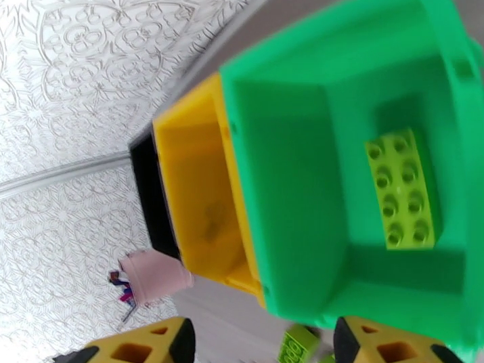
The TCP reaches the green bin @ <292, 185> after a tool-frame translation of 0.011 m right, 0.014 m up and 0.086 m forward.
From the fingertips, the distance to the light green brick @ <405, 188> comes to 0.099 m.
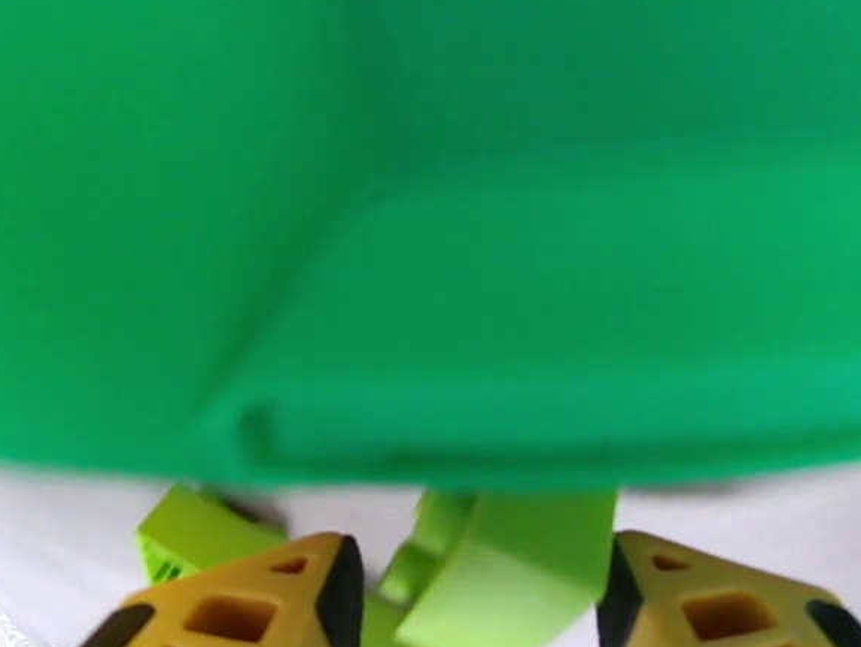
The TCP reaches the green bin @ <493, 90> after a tool-frame translation of 0.002 m left, 0.068 m up and 0.015 m forward.
From the fingertips, the distance to the green brick @ <514, 573> comes to 0.026 m.
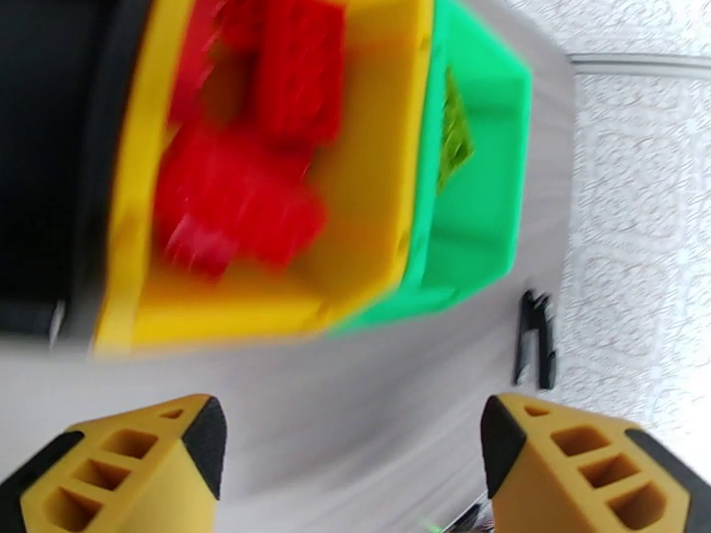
The TCP reaches the black bin @ <19, 128> after a tool-frame translation of 0.133 m left, 0.060 m up and 0.072 m forward.
From the fingertips, the distance to the yellow bin @ <229, 311> comes to 0.084 m.
